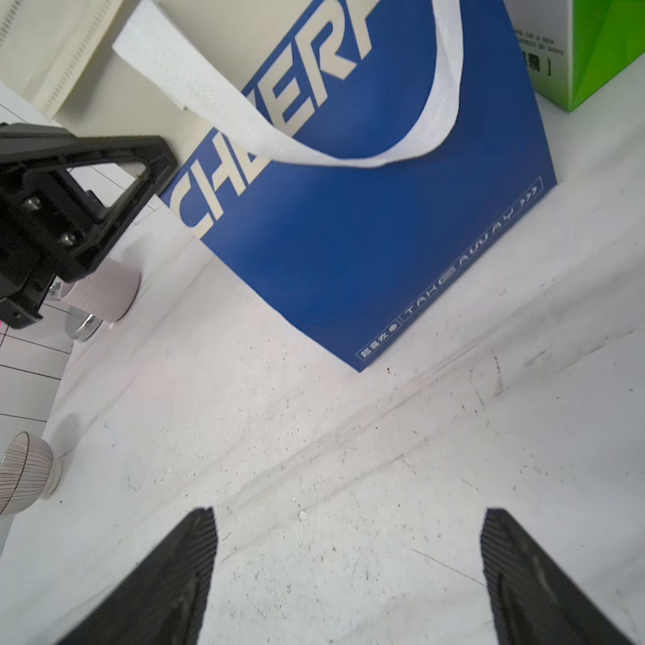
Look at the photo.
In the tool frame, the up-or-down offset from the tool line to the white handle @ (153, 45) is twelve centimetres up.
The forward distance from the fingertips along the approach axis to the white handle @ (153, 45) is twelve centimetres.
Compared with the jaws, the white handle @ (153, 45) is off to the left.
